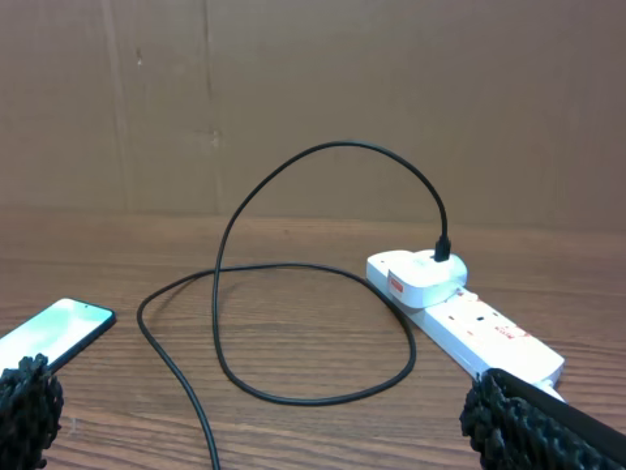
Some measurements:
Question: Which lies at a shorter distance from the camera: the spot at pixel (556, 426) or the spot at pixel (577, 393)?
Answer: The spot at pixel (556, 426).

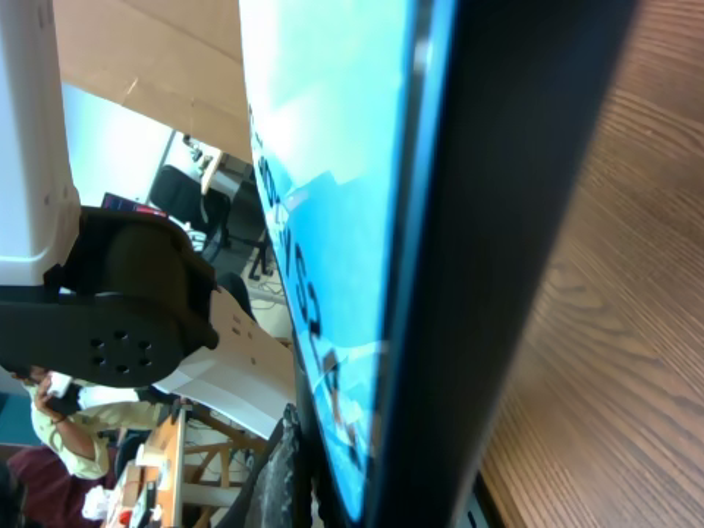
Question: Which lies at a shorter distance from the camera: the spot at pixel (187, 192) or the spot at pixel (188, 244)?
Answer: The spot at pixel (188, 244).

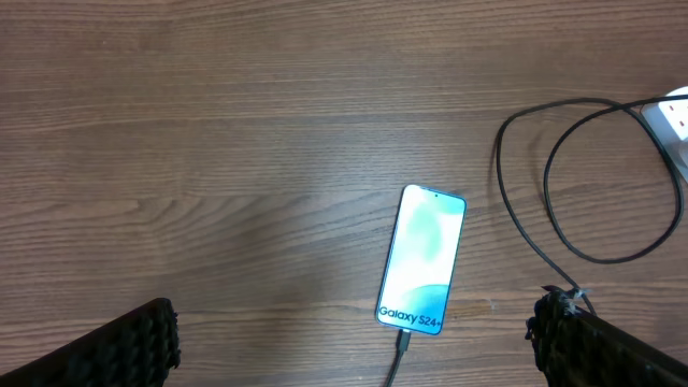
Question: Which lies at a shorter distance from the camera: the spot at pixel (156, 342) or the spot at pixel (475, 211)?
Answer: The spot at pixel (156, 342).

